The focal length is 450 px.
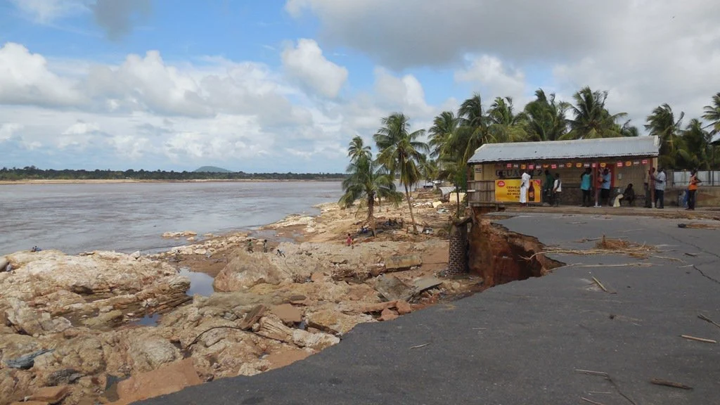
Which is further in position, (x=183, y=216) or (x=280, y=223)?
(x=183, y=216)

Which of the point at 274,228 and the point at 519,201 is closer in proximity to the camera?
the point at 519,201

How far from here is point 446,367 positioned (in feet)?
14.0

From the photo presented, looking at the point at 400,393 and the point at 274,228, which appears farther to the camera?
the point at 274,228

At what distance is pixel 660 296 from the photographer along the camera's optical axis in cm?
604

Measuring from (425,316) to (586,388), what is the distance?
2342mm

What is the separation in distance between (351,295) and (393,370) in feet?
30.3

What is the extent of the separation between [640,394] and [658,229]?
30.0 ft

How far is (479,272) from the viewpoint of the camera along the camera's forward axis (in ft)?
48.8

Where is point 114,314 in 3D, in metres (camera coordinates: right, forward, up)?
(-7.09, 12.91, -3.25)

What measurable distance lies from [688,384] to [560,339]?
1.21 meters

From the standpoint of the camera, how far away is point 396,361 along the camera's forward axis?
14.7ft

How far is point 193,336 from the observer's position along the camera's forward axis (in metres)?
10.0

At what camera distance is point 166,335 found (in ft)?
34.3

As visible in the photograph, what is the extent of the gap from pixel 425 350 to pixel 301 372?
4.29 ft

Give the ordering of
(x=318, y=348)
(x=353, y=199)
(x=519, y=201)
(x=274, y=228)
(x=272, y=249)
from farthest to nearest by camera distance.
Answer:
1. (x=274, y=228)
2. (x=353, y=199)
3. (x=272, y=249)
4. (x=519, y=201)
5. (x=318, y=348)

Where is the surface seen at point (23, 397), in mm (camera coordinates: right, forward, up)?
(-5660, 7504, -3283)

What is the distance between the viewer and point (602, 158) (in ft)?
52.7

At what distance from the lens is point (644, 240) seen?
9789 millimetres

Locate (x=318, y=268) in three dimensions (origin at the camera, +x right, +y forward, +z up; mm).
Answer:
(-1663, 17734, -2642)

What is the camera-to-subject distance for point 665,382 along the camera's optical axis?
3.69 metres

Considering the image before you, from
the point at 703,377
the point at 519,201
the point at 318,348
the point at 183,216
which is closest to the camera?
the point at 703,377

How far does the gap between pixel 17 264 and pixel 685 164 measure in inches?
1554
